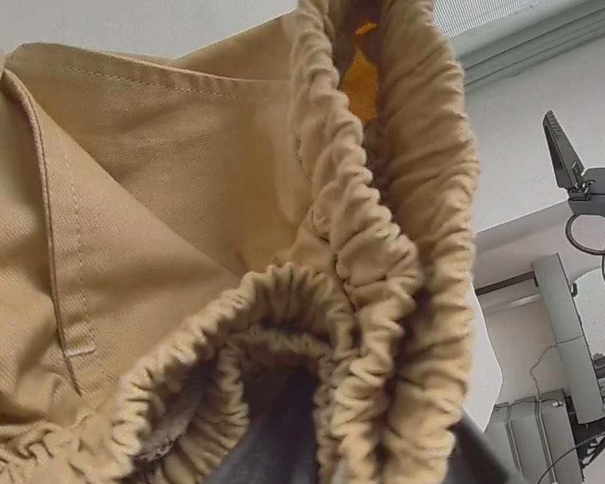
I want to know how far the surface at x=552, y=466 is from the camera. 70.5 inches.
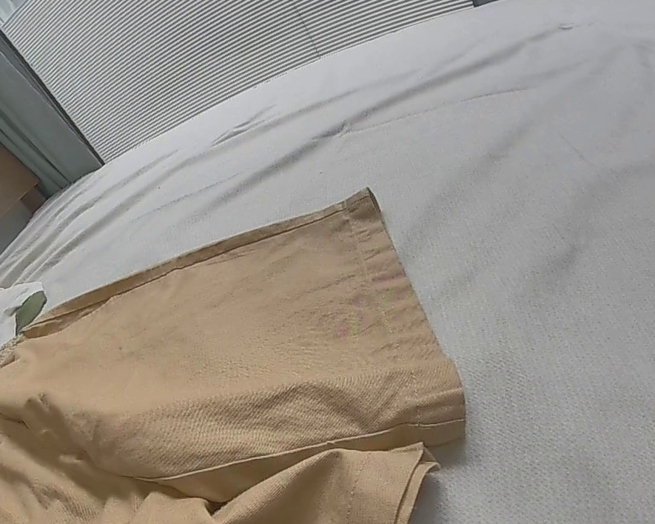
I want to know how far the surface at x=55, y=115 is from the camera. 43.3 inches.
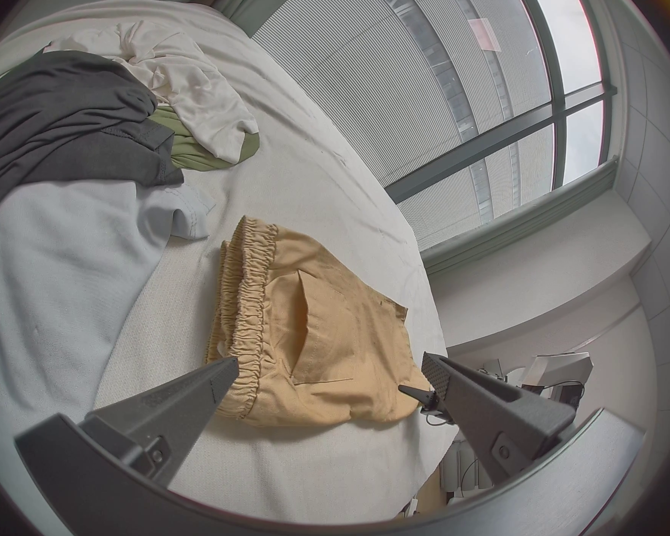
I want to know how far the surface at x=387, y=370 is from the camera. 13.0 inches.
